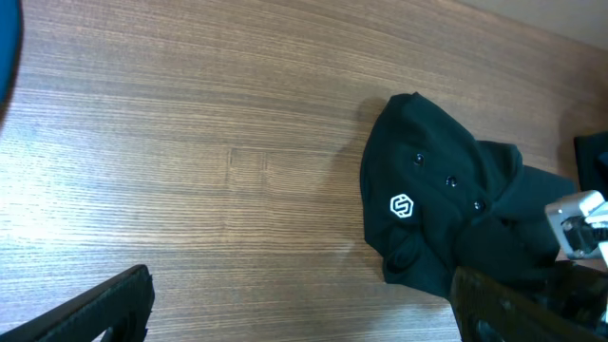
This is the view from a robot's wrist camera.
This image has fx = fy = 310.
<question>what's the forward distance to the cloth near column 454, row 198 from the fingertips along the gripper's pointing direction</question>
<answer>7.4 inches</answer>
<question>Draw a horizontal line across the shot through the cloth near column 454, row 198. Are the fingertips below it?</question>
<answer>Yes</answer>
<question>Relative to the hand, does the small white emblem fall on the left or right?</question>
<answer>Right</answer>
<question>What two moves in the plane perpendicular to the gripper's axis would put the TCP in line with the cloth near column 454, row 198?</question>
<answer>5.8 inches to the right, 3.2 inches down</answer>
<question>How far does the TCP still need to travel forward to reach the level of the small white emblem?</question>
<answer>7.3 inches</answer>
